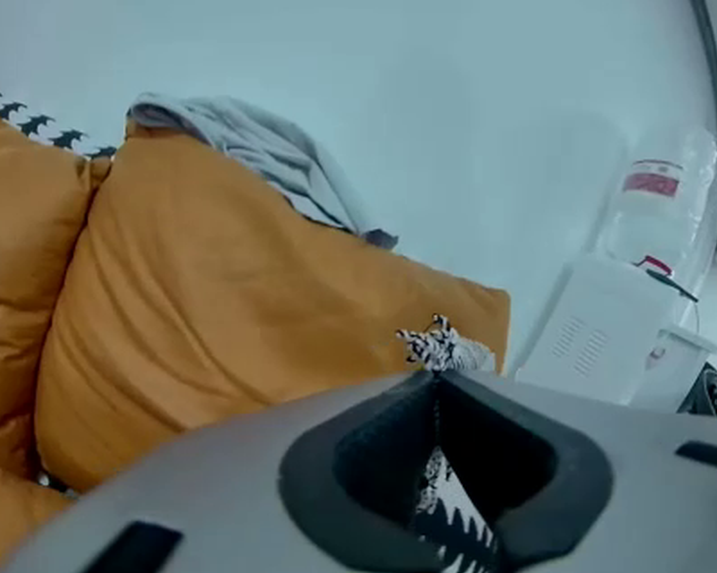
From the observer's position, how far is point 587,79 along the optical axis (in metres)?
0.38

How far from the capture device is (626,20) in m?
0.30

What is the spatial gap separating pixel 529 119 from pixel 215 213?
560 mm

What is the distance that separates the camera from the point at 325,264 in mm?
244

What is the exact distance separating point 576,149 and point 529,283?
36.3 cm

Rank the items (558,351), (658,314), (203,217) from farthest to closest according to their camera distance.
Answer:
(558,351) → (658,314) → (203,217)

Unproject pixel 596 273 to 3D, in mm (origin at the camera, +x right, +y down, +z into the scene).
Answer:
(584, -13, 509)

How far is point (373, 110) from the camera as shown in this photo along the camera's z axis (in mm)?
344

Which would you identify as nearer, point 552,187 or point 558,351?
point 552,187

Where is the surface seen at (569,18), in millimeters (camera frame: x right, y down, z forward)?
(436, -602, 299)

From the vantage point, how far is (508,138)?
41.0 centimetres

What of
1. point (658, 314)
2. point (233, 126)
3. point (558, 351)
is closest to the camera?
point (233, 126)

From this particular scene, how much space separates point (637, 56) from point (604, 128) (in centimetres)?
36.6

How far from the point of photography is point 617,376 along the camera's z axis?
430mm

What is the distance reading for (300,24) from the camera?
0.877 ft

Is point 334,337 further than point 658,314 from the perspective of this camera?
No

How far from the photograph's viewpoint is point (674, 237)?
35.7cm

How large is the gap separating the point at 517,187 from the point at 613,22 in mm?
651

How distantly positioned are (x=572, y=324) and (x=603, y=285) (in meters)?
0.13

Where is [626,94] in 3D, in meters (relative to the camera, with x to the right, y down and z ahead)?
(0.760, -0.558, 0.410)

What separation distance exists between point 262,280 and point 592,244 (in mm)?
826

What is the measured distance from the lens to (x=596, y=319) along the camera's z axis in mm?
497

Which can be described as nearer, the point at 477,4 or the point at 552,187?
the point at 477,4
